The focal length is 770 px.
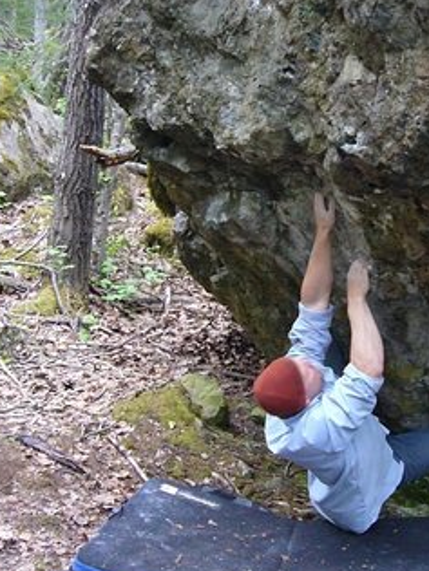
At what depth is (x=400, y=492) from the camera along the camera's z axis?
444 cm

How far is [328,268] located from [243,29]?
4.20 feet

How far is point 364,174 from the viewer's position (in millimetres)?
3382

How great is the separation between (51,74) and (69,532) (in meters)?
11.1

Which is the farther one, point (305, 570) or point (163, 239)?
point (163, 239)

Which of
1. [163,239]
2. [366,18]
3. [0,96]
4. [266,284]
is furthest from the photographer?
[0,96]

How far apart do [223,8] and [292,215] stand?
3.73 feet

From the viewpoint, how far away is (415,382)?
4.23 meters

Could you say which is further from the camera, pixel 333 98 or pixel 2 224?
pixel 2 224

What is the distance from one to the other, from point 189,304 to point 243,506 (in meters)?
3.23

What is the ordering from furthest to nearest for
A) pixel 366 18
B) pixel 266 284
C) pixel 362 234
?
pixel 266 284, pixel 362 234, pixel 366 18

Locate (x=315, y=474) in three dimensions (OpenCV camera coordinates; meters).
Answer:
(0.49, 0.92, 3.75)

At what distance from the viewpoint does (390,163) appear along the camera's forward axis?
325cm

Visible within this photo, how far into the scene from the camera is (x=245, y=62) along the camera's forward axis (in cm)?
389

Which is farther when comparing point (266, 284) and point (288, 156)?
point (266, 284)

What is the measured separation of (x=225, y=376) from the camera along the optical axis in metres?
5.74

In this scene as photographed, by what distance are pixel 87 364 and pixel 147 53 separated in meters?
2.59

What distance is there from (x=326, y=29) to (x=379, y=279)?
125 cm

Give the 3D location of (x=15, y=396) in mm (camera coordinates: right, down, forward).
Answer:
(-1340, 751, 5350)

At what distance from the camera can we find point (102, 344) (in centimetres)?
636

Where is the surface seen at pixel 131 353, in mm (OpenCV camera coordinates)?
(-649, 532, 6154)

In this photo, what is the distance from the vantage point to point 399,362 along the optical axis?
13.8ft

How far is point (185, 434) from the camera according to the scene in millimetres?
4946
